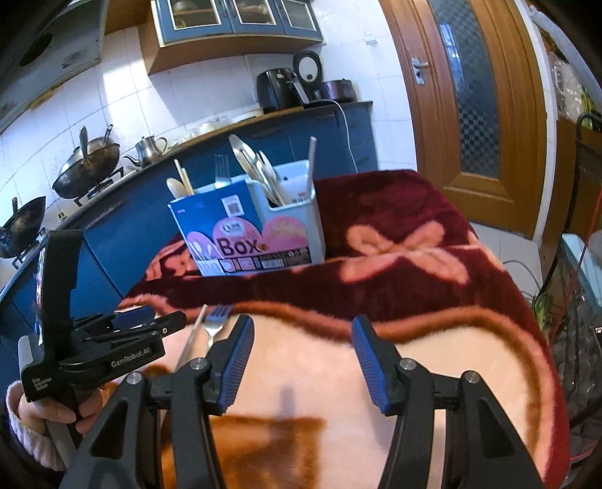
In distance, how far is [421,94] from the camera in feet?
3.049

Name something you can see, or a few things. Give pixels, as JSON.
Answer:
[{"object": "straw-like stick", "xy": [310, 165]}]

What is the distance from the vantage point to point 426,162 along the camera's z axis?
118.4 cm

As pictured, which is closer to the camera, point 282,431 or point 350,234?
point 282,431

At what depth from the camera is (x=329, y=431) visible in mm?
121

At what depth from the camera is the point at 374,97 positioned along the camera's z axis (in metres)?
1.153

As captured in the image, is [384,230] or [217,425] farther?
[384,230]

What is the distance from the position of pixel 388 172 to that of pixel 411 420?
20.59 inches

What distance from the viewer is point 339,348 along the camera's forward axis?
17.5 centimetres

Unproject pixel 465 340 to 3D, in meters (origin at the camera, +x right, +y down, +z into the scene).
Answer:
(0.129, 0.063, 0.140)

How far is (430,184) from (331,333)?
352 mm

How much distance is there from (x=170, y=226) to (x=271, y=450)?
70.2 cm

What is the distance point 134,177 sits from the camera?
1.659ft

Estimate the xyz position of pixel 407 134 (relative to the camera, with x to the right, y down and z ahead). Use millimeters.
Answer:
(665, -796, 1179)

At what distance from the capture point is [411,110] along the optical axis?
1.038m

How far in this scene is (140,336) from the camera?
0.129 m

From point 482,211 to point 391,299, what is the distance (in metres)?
1.386

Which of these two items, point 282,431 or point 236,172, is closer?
point 282,431
